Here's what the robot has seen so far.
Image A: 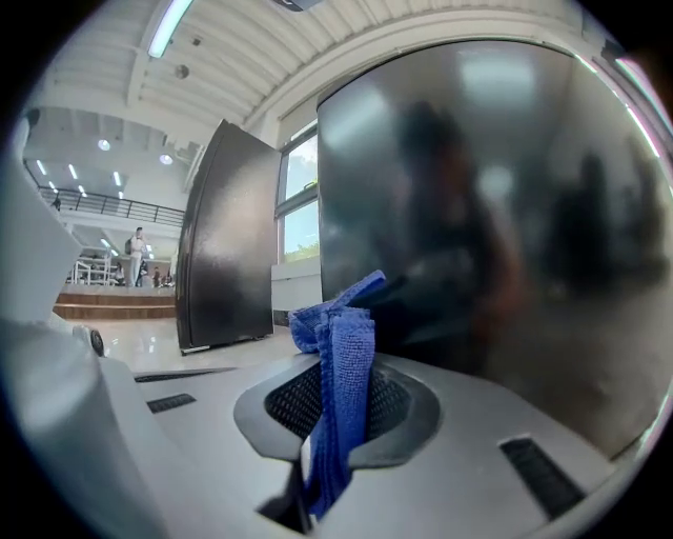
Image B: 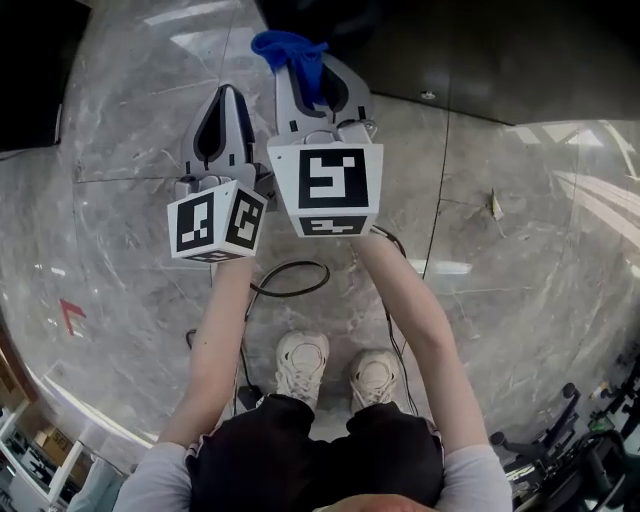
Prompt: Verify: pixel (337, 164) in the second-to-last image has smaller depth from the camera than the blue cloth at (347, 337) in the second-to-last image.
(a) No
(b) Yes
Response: a

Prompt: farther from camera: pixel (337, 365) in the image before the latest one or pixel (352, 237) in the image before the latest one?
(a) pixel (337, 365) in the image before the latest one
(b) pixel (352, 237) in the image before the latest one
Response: b

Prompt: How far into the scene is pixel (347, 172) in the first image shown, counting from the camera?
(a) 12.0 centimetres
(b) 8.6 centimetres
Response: a

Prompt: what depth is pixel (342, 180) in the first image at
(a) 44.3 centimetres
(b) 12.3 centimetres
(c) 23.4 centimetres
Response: b

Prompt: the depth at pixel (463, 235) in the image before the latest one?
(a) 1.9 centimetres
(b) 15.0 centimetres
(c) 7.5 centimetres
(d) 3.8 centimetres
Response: c

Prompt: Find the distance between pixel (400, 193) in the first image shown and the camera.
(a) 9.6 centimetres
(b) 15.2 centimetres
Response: a

